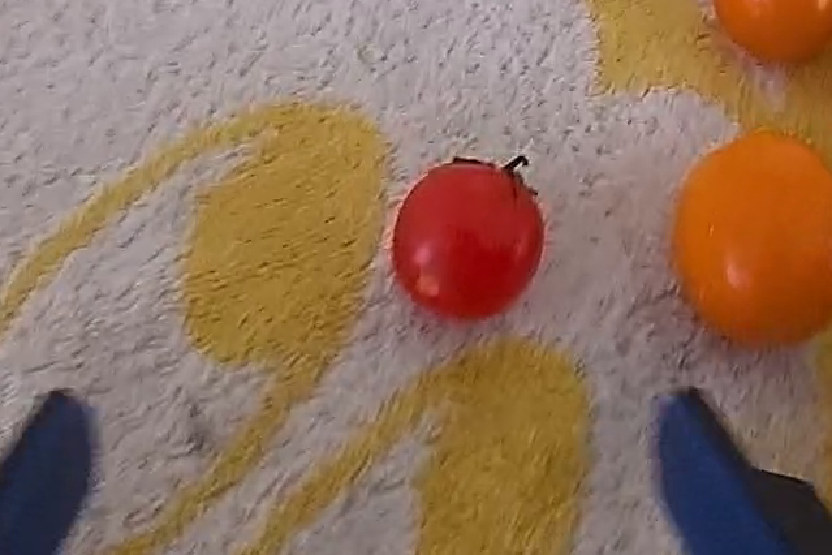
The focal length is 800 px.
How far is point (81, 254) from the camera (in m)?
0.15
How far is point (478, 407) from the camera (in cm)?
13.9
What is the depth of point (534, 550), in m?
0.13
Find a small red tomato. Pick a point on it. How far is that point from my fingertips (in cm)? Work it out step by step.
Where the fingertips would meet: pixel (366, 398), depth ≈ 13.1 cm
Small red tomato: pixel (466, 240), depth ≈ 13.2 cm
Forward = object depth - fingertip depth = 13.2 - 13.1 = 0.1 cm
Right of the fingertips ≈ 1.6 cm
Down from the fingertips ≈ -2.6 cm
Total distance = √(forward² + right² + down²) = √(0.1² + 1.6² + (-2.6)²) = 3.1 cm
